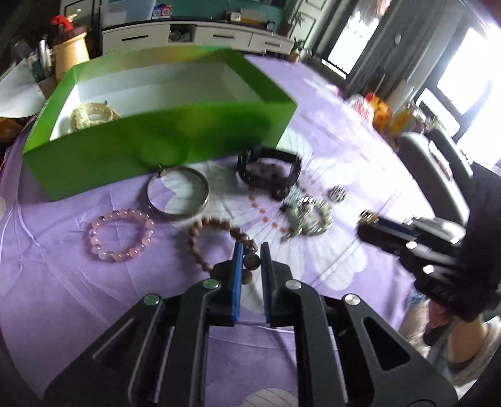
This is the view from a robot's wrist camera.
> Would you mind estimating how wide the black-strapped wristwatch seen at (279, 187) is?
about 6.1 cm
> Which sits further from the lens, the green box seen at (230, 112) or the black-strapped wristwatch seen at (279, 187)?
the black-strapped wristwatch
